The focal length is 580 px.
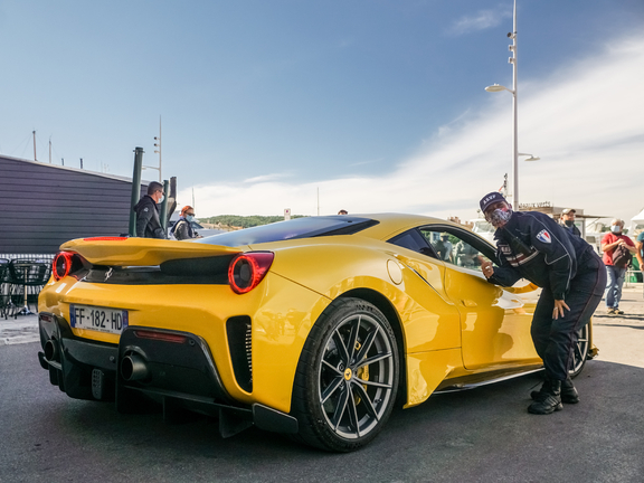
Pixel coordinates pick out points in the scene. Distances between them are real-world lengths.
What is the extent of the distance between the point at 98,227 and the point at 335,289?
1301 cm

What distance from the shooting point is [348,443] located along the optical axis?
114 inches

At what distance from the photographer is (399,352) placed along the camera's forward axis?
10.5 ft

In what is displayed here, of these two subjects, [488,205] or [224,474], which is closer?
[224,474]

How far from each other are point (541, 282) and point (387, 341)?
150 cm

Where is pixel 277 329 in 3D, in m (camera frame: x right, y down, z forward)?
(-0.20, 0.39, 2.59)

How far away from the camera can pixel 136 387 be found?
2766 millimetres

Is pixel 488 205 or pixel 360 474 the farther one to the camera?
pixel 488 205

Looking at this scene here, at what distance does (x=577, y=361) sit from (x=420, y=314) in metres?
2.16

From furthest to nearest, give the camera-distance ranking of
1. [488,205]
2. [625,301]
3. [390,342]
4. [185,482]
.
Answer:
[625,301] > [488,205] > [390,342] > [185,482]

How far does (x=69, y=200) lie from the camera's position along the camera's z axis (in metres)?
14.1

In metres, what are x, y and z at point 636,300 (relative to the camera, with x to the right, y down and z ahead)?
(6.54, 1.22, 12.20)

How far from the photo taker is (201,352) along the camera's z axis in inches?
99.7

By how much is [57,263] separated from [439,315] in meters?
2.28

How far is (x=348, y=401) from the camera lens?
2.95 metres

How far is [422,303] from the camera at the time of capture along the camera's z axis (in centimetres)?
331

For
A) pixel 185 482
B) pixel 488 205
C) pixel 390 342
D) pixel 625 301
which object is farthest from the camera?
pixel 625 301

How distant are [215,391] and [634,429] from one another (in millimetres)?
2472

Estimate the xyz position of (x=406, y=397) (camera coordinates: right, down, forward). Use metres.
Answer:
(0.46, 0.86, 3.20)

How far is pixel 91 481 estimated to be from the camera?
2.52 meters

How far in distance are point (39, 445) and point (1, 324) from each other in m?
5.68

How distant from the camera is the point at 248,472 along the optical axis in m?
2.65
